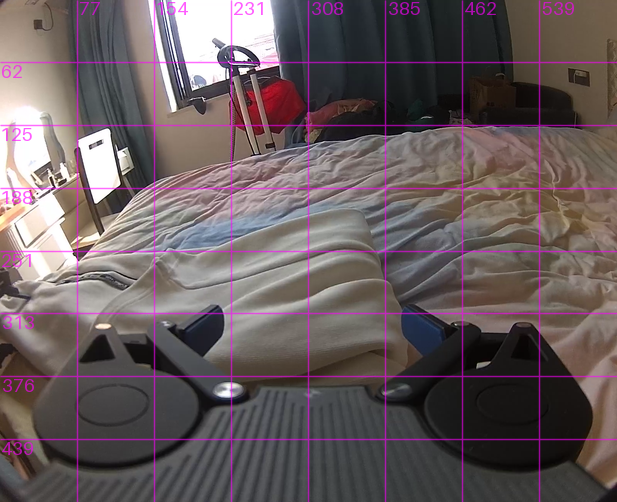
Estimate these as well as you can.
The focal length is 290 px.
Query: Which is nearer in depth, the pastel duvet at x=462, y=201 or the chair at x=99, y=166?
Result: pastel duvet
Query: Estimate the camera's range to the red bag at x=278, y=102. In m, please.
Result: 1.342
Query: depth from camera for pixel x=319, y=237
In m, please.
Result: 0.305
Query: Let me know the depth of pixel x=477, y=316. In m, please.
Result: 0.236
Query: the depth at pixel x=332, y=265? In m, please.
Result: 0.249
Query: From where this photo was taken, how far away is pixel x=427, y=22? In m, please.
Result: 1.289
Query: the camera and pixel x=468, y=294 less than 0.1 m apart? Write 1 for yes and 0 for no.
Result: 0
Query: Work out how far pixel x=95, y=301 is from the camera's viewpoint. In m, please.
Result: 0.287
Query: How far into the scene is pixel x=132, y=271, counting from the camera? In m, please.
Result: 0.373
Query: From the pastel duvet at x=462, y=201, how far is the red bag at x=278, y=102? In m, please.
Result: 1.184
